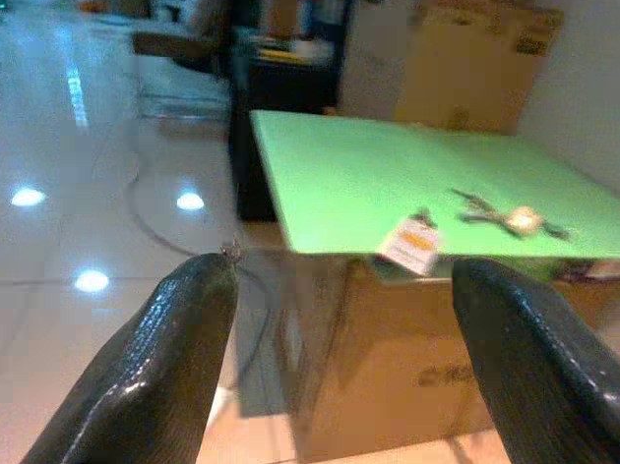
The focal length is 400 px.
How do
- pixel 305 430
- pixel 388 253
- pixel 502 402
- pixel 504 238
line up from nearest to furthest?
pixel 502 402, pixel 388 253, pixel 504 238, pixel 305 430

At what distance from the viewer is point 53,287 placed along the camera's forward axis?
1006 mm

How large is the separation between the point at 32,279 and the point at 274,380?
0.67m

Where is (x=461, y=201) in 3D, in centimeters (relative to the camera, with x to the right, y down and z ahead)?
(21.2, -4.3, 55.0)

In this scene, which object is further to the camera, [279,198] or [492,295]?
[279,198]

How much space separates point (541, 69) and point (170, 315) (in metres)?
1.02

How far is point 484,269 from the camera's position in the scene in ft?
0.28

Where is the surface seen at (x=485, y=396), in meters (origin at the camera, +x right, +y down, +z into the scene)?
(0.038, 0.036, 0.085)

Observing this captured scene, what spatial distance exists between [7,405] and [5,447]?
86mm

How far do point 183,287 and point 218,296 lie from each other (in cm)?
1.1

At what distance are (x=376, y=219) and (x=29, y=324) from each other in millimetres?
874

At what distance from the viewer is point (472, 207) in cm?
53.9

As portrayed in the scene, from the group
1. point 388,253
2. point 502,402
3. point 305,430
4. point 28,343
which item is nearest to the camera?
point 502,402

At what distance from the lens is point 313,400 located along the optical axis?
0.67 meters

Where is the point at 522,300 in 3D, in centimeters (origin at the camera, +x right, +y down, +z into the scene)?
(3.9, 1.3, 7.2)

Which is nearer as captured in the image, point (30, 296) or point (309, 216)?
point (309, 216)

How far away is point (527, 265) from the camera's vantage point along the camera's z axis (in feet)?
1.55

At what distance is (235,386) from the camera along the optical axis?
87.8 centimetres

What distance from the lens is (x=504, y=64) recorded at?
32.73 inches

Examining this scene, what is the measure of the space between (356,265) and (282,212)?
12.3 cm

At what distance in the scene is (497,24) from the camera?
79.0 cm

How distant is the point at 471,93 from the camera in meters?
0.85

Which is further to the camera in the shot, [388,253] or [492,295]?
[388,253]
